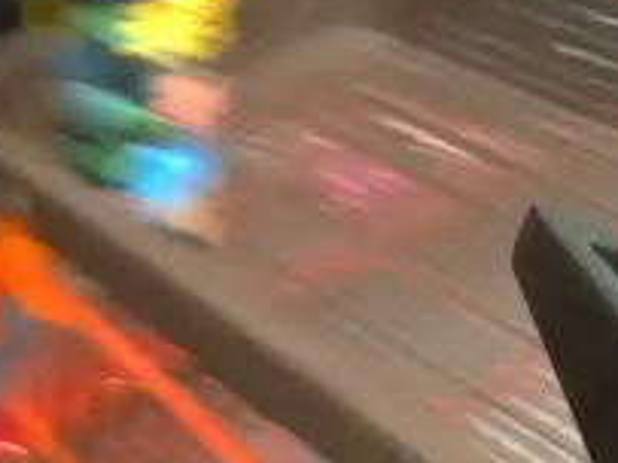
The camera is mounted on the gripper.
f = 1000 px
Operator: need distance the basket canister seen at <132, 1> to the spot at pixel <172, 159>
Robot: Roughly 8.2 centimeters in a straight line.
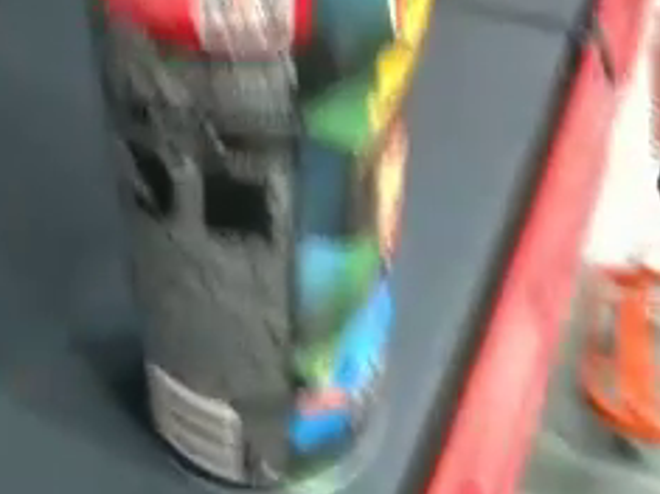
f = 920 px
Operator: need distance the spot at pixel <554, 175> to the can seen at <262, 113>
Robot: Roughly 21.5 centimeters in a straight line.
